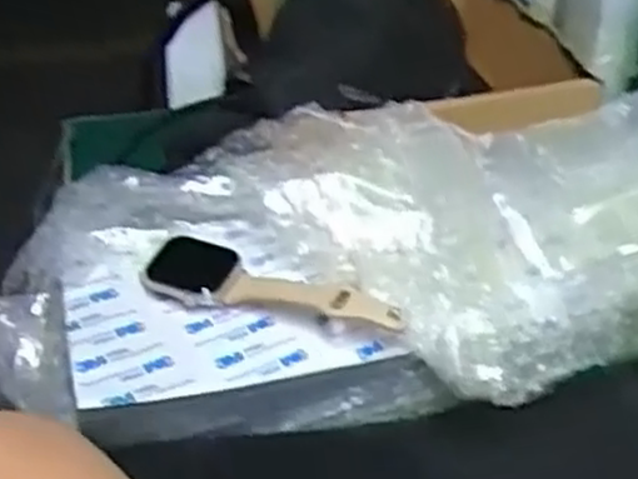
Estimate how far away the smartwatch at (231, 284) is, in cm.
42.6
